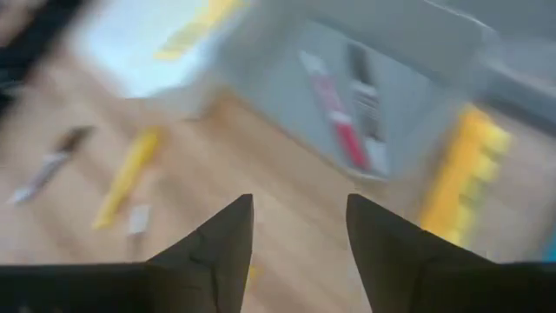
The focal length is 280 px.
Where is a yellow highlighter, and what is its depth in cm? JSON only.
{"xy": [143, 147], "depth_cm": 33.5}
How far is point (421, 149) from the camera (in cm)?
25.6
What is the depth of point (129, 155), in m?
0.346
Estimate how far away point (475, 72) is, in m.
0.205
